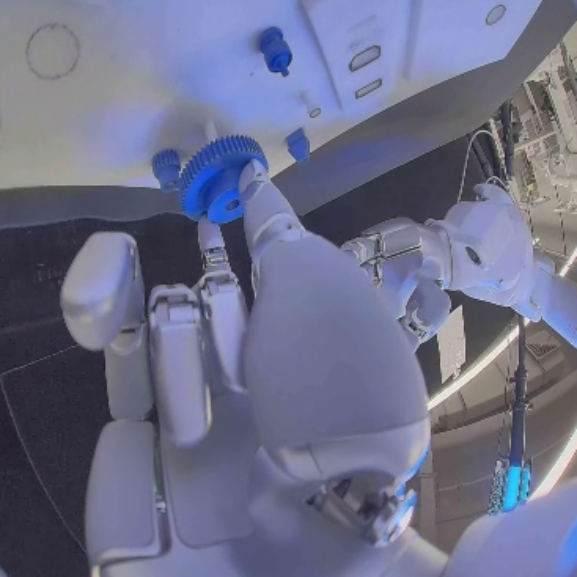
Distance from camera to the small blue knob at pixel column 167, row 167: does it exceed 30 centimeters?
no

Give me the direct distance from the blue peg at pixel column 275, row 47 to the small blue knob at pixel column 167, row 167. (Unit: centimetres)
9.7 centimeters

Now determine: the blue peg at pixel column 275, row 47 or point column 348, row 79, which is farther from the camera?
point column 348, row 79

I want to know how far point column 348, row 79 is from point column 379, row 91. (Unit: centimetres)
4.7 centimeters

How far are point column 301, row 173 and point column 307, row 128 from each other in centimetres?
12.4 centimeters

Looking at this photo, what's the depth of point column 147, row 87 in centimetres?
7.0 centimeters

